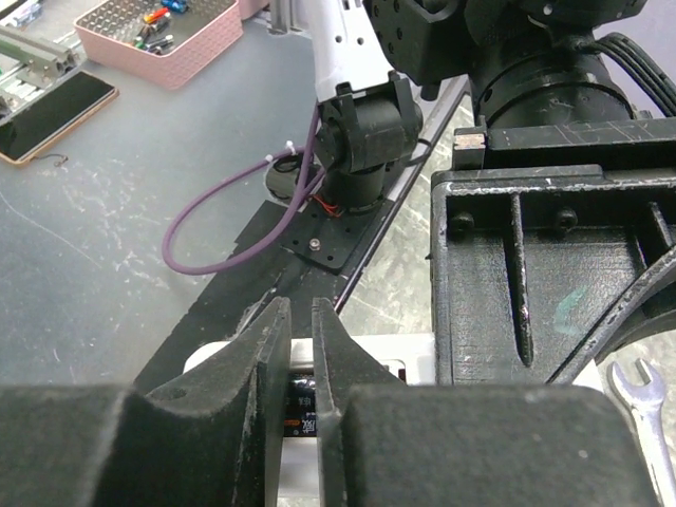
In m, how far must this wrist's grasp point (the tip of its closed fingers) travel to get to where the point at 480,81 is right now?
0.138

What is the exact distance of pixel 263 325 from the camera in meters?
0.115

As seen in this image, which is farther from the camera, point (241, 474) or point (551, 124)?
point (551, 124)

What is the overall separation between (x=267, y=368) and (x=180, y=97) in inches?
23.50

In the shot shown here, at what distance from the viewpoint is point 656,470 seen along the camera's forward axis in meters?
0.369

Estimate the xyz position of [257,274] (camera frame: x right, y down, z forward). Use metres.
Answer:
(-0.081, 0.020, 0.454)

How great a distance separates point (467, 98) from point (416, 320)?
35.1 centimetres

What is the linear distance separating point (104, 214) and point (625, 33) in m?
0.625

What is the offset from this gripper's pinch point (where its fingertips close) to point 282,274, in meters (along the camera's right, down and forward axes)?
(-0.043, 0.003, 0.307)

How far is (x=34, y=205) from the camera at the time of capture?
494mm

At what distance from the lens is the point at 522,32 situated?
0.653 ft

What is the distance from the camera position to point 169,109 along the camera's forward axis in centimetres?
59.1

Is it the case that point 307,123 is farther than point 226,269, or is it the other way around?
point 307,123

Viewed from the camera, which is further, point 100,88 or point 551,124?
point 100,88

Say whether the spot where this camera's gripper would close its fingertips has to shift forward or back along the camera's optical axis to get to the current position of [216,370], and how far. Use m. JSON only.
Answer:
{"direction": "back", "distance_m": 0.062}

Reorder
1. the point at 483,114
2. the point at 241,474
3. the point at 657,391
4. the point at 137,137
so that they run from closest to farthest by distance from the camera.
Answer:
1. the point at 241,474
2. the point at 483,114
3. the point at 657,391
4. the point at 137,137

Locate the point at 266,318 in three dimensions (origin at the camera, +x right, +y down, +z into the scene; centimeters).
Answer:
(-1.9, 1.7, 12.2)

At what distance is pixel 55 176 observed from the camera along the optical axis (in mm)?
518

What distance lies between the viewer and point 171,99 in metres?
0.602

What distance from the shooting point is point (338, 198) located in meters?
0.477

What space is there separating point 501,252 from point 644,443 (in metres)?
0.346

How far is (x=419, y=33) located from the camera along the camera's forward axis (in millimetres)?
229

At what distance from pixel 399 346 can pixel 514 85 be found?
4.60 inches

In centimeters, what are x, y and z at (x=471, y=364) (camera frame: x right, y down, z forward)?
(3.6, 3.1, 12.8)

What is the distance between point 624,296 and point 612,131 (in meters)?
0.054

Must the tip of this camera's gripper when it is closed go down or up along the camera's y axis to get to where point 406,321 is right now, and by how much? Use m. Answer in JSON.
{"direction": "down", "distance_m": 0.046}

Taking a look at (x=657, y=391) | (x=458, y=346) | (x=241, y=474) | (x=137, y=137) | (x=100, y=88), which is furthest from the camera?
(x=100, y=88)
